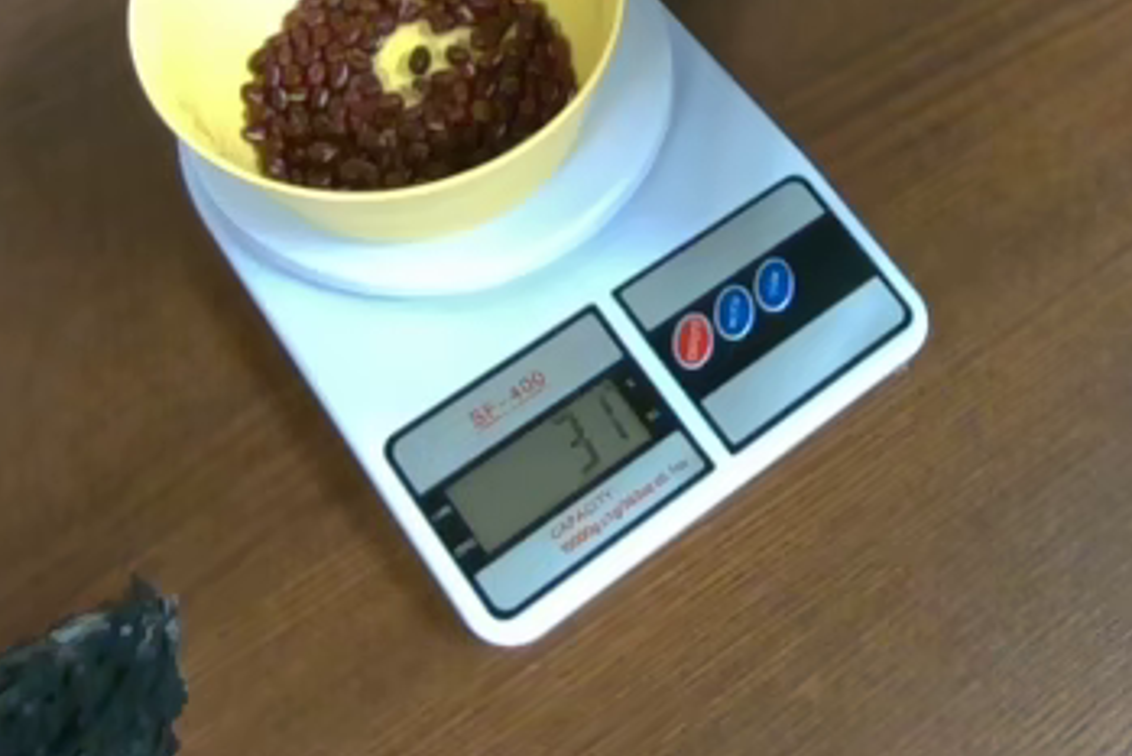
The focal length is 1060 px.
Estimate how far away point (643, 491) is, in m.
0.277
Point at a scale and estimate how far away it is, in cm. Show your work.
Pixel: (569, 361)
Endpoints: (330, 416), (753, 104)
Apparent size = √((753 − 330)² + (416 − 104)²) = 526 px
Actual size ≈ 15.2 cm
Depth = focal length × actual size ÷ apparent size = 1060 × 15.2 ÷ 526 = 30.6 cm
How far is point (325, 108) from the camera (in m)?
0.288
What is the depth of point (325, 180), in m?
0.278
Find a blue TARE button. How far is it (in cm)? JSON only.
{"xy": [770, 280], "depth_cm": 30.1}
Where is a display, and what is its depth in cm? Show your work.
Pixel: (591, 436)
Endpoints: (464, 521), (631, 408)
Apparent size = √((631 − 464)² + (521 − 408)²) = 202 px
Actual size ≈ 5.2 cm
Depth = focal length × actual size ÷ apparent size = 1060 × 5.2 ÷ 202 = 27.3 cm
